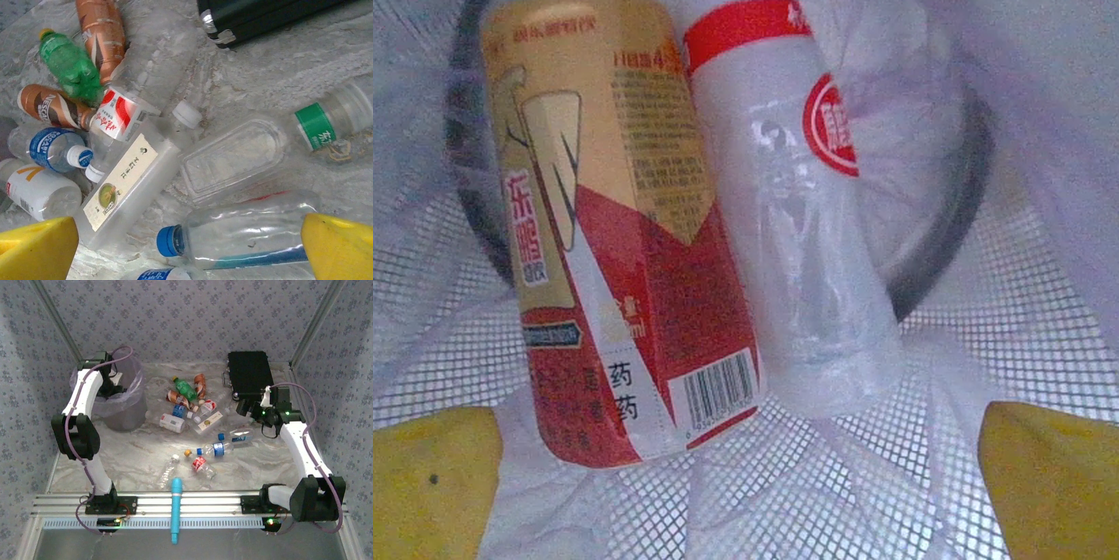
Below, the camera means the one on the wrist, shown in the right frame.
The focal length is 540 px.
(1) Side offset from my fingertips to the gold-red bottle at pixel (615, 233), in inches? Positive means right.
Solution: -1.3
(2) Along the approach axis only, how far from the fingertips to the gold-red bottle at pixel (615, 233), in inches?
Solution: 2.6
